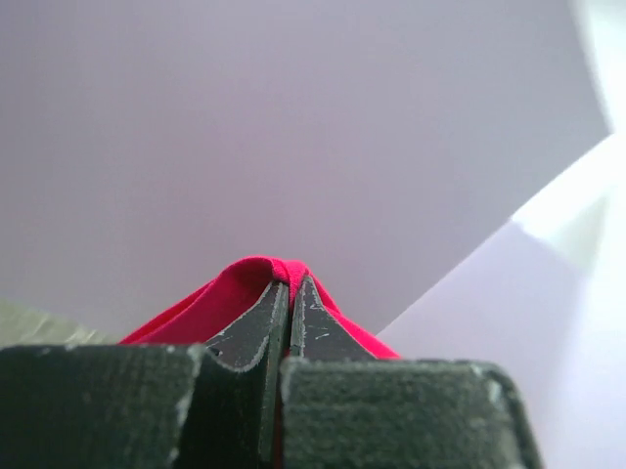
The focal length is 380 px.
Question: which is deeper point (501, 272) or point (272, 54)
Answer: Point (501, 272)

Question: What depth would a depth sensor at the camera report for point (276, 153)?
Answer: 76.9 cm

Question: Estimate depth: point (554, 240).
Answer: 96.5 cm

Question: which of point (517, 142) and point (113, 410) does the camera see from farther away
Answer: Point (517, 142)

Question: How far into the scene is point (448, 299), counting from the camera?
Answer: 108.1 cm

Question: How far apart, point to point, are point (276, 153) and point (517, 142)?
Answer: 58.8 cm

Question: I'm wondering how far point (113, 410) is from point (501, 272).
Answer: 111.5 cm

